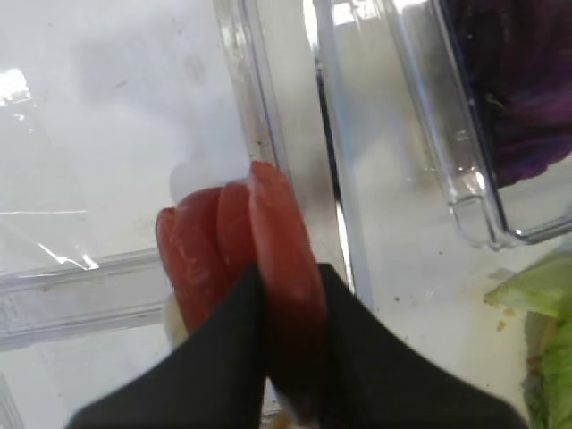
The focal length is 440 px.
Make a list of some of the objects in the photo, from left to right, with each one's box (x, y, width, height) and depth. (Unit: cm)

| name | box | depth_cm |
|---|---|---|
| clear plastic bin | [0, 0, 344, 429] | 19.4 |
| clear plastic bin | [382, 0, 190, 249] | 19.4 |
| purple cabbage | [448, 0, 124, 187] | 15.1 |
| green lettuce | [485, 251, 87, 178] | 19.2 |

